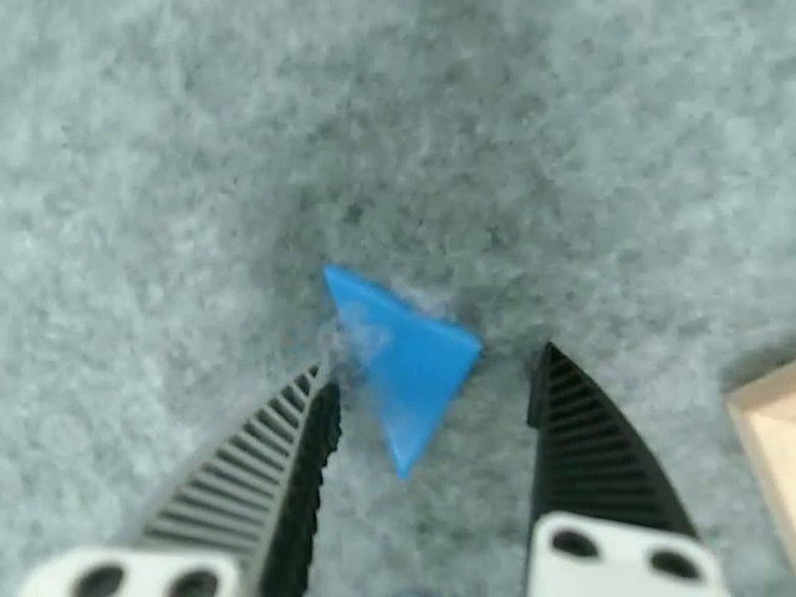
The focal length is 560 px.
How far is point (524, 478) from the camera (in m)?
0.13
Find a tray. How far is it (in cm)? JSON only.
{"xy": [765, 424], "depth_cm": 11.5}
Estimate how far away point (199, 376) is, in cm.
12.2
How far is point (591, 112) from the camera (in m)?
0.11
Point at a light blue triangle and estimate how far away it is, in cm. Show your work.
Pixel: (404, 361)
Edges: (365, 371), (465, 330)
Apparent span = √((465 - 365)² + (371 - 330)²) = 108 px
Physical span ≈ 2.3 cm
Depth = focal length × physical span / apparent span = 560 × 2.3 / 108 = 11.9 cm
